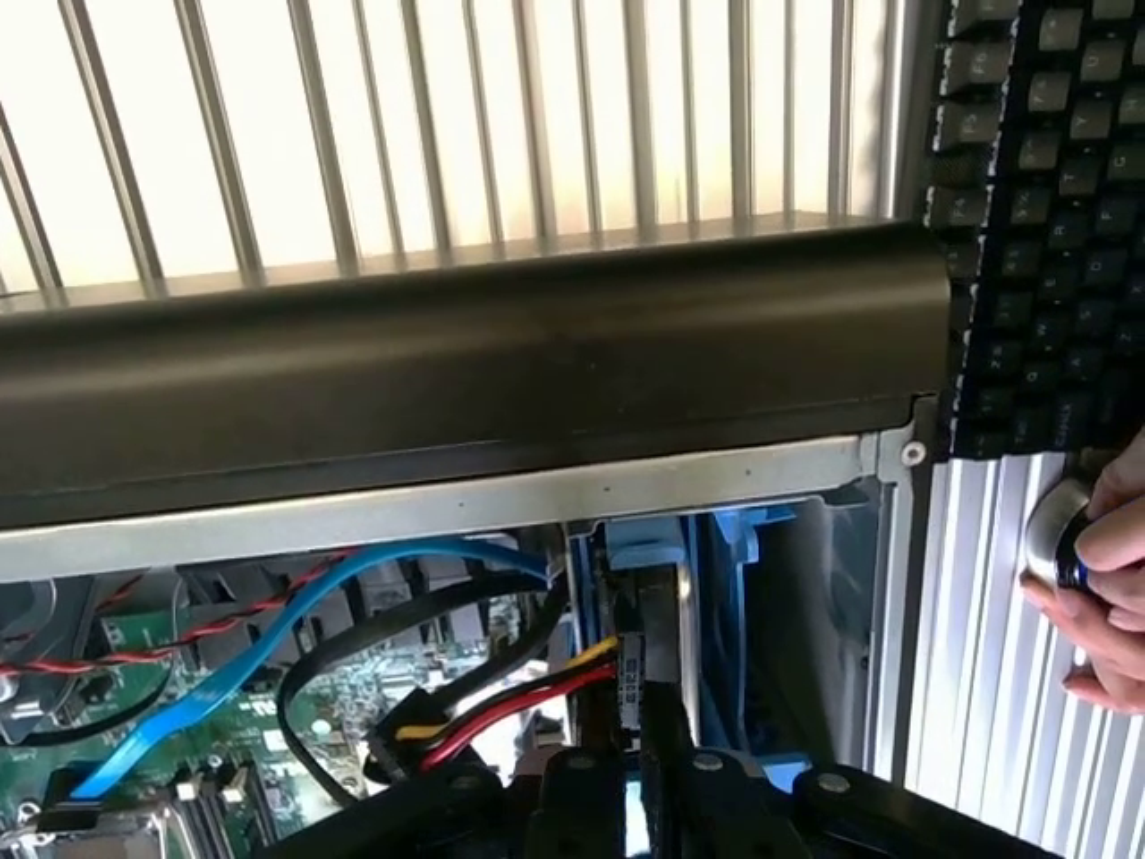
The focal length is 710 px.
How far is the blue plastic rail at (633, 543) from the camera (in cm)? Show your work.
Physical span ≈ 1.7 cm
Opposite edges: (604, 546), (683, 538)
Apparent span = sqrt((683 - 604)^2 + (546 - 538)^2) = 79 px
Distance = focal length * physical span / apparent span = 710 * 1.7 / 79 = 15.3 cm
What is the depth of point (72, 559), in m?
0.135
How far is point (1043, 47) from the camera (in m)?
0.242
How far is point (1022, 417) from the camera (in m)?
0.291
